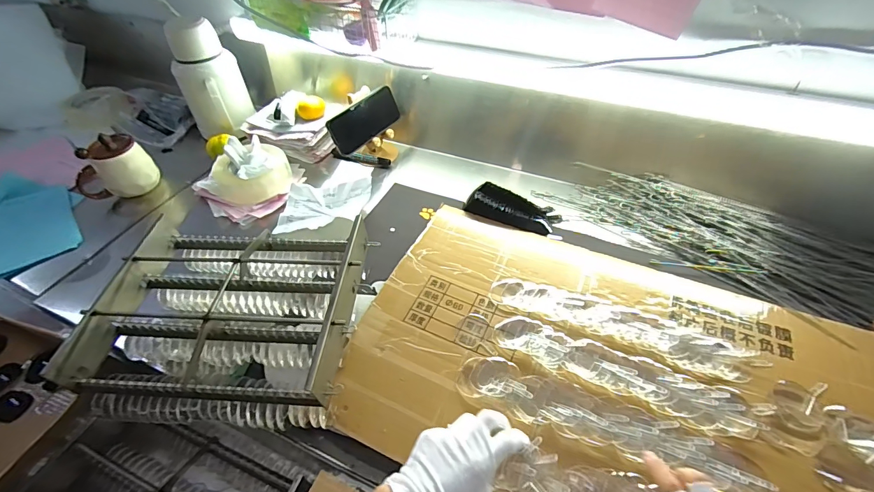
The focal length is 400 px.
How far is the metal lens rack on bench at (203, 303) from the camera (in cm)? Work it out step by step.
Edge pixels: (53, 354), (342, 354)
Real size across the line of sight: about 38.0 cm
Apparent size = 342 - 53 = 289 px
Depth = focal length * real size / apparent size = 400 * 38.0 / 289 = 52.6 cm
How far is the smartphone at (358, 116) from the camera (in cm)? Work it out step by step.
Edge pixels: (333, 141), (395, 100)
Real size across the line of sight: about 14.9 cm
Apparent size = sqrt((395 - 333)^2 + (141 - 100)^2) = 74 px
Depth = focal length * real size / apparent size = 400 * 14.9 / 74 = 80.5 cm
